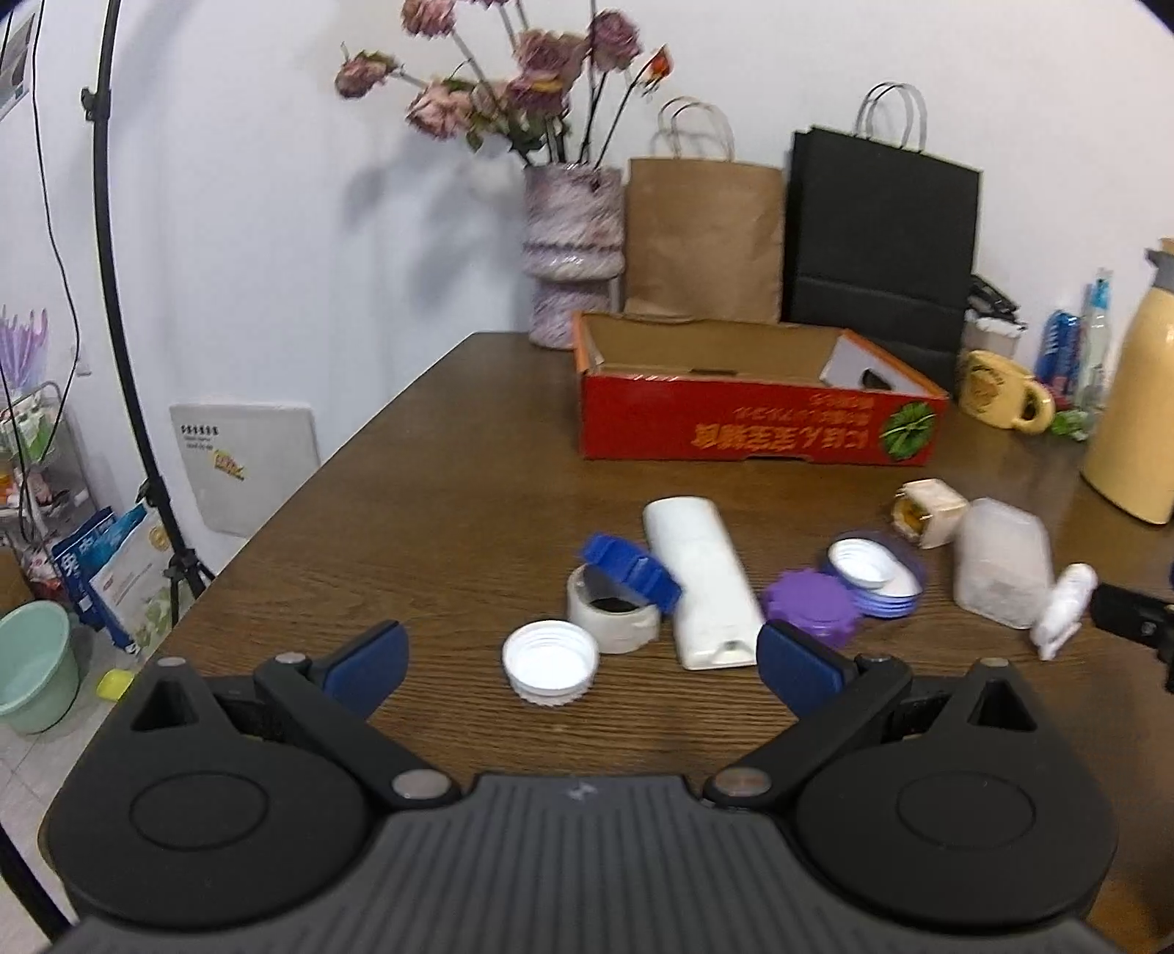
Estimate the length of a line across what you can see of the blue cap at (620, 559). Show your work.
Physical size ≈ 5.2 cm
Endpoints: (588, 539), (679, 598)
Apparent size = sqrt((679 - 588)^2 + (598 - 539)^2) = 108 px
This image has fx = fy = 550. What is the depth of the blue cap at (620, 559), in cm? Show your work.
Depth = focal length * physical size / apparent size = 550 * 5.2 / 108 = 26.5 cm
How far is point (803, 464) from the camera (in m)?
0.434
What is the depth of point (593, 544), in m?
0.262
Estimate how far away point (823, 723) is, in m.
0.072
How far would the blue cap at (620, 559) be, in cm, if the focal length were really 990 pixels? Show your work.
Depth = focal length * physical size / apparent size = 990 * 5.2 / 108 = 47.7 cm
